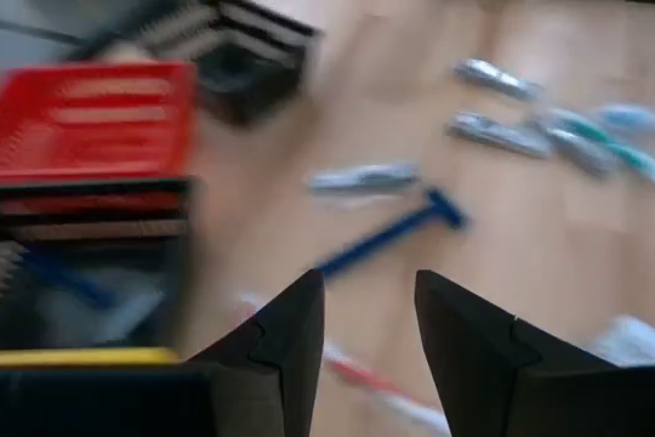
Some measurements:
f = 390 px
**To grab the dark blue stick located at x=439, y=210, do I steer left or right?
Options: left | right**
right

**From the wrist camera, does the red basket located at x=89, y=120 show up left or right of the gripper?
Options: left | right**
left

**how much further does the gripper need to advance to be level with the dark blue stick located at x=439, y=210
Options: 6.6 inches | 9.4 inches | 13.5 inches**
6.6 inches

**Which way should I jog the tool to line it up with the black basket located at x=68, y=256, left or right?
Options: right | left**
left

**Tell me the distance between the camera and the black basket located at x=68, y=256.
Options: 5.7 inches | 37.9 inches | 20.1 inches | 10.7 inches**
10.7 inches

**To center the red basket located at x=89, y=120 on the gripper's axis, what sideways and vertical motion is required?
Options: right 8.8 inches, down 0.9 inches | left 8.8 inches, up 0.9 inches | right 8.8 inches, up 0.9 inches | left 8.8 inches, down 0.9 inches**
left 8.8 inches, up 0.9 inches

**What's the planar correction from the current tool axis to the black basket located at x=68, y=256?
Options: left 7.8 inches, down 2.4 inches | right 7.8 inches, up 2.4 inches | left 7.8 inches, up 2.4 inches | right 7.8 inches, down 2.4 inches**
left 7.8 inches, down 2.4 inches

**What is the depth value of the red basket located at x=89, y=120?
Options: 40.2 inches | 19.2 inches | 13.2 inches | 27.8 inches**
13.2 inches

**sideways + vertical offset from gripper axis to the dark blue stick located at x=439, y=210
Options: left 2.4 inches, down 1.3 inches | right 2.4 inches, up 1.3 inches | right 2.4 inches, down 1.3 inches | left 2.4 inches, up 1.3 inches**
right 2.4 inches, down 1.3 inches

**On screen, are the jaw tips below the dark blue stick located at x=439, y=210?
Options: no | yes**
yes

